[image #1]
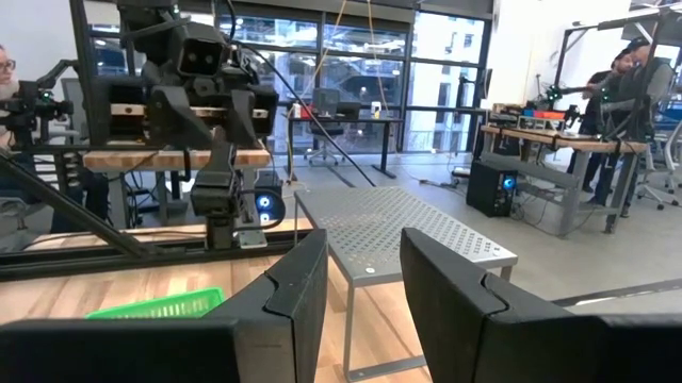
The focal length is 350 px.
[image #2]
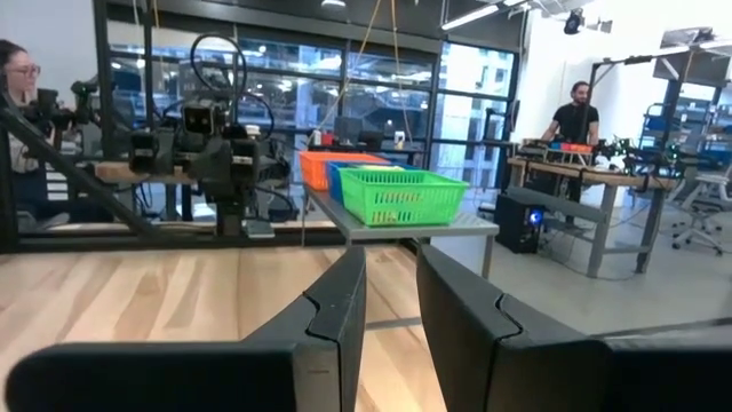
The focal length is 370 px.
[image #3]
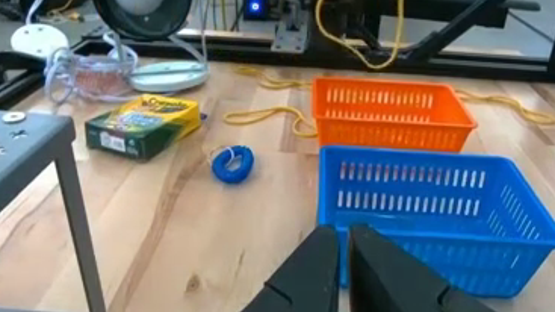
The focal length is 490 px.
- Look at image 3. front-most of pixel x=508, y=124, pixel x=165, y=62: pixel x=508, y=124
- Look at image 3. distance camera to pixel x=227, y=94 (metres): 0.63
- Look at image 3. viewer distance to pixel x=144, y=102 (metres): 0.54
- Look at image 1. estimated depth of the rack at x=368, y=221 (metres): 0.51
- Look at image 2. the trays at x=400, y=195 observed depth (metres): 0.46
